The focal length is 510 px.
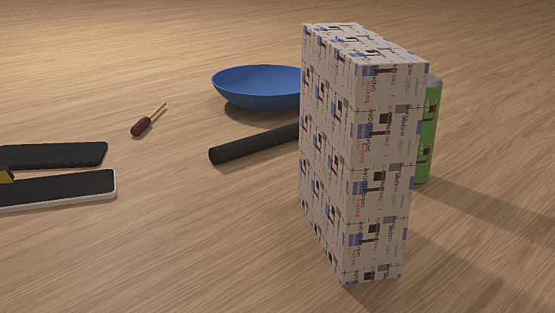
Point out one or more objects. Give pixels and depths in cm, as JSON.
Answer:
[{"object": "phone", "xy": [49, 191], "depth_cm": 60.0}, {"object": "screwdriver", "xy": [144, 122], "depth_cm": 78.7}, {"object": "bowl", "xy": [260, 84], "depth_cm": 97.0}, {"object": "box", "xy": [358, 145], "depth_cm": 40.5}]

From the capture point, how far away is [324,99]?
0.468 meters

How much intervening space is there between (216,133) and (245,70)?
23.0cm

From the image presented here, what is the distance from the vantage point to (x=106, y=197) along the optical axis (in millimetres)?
598

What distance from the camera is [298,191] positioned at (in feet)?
1.966

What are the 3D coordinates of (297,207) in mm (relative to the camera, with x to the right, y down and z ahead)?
(23, 58, 589)

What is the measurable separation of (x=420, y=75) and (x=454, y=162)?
34.6cm

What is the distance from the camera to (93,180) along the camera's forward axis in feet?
2.053

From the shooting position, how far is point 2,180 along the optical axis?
374mm

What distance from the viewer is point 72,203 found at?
589 millimetres

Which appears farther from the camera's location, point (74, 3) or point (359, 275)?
point (74, 3)

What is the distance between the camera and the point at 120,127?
0.805 metres

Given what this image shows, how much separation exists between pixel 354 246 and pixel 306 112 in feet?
0.512

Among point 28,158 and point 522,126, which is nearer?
point 28,158

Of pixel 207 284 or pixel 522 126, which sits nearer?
pixel 207 284

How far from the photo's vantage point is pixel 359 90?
1.263 feet

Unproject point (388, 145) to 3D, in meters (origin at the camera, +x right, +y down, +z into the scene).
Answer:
(0.090, -0.009, 0.411)

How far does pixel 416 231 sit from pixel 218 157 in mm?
271
